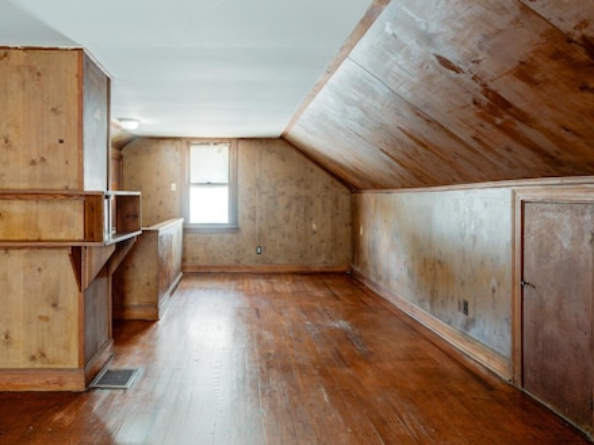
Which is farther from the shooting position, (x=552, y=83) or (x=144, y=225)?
(x=144, y=225)

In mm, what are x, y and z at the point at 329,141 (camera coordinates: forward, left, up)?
(5460, -373, 981)

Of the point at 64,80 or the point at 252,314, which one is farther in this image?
the point at 252,314

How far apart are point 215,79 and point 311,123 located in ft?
5.82

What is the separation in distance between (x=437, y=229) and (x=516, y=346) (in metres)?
1.42

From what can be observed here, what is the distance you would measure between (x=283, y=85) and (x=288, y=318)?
7.85 ft

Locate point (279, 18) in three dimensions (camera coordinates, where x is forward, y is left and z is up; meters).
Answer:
(2.45, 0.10, 1.13)

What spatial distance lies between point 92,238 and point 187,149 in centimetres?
467

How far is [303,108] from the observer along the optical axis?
4.83m

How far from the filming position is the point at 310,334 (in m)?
4.30

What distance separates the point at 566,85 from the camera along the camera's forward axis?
6.75 feet

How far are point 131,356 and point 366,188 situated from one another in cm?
417

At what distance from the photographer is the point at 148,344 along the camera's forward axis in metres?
3.92

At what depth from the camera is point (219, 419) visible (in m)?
2.67

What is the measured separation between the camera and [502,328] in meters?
3.51

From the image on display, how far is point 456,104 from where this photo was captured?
278 centimetres

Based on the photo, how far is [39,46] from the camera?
9.17 ft

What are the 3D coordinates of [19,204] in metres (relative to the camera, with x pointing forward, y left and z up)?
(2.86, 1.87, 0.12)

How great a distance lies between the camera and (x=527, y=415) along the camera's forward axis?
2912mm

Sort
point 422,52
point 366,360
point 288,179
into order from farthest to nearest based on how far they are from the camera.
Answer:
point 288,179 → point 366,360 → point 422,52

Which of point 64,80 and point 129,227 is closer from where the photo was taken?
point 64,80

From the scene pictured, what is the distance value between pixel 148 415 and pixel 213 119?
3.84 metres

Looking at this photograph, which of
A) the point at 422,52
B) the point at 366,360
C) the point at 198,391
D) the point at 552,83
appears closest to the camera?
the point at 552,83
